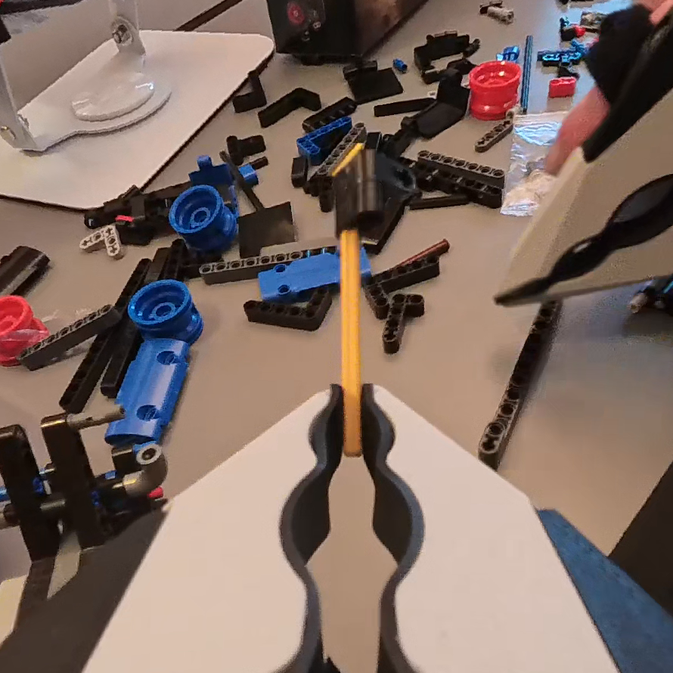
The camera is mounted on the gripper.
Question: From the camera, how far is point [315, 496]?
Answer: ~9.9 cm

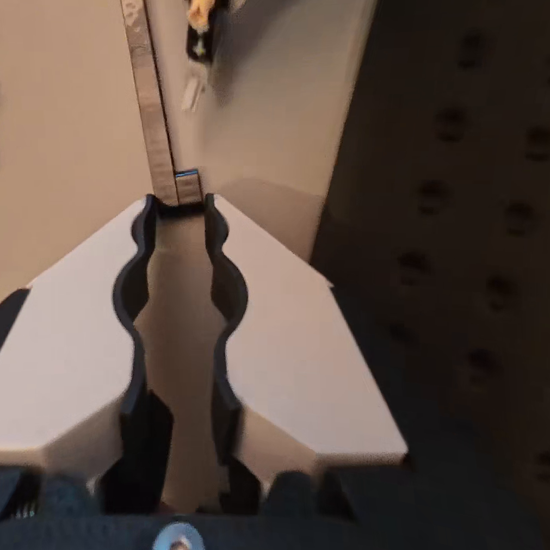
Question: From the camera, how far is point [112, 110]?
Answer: ~14.6 cm

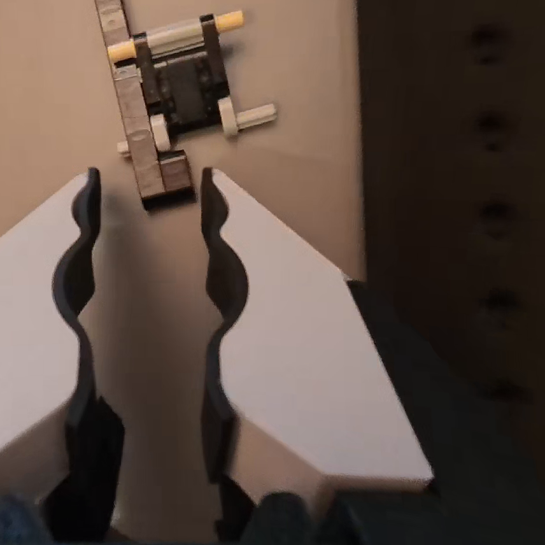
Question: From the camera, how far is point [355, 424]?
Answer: ~7.5 cm

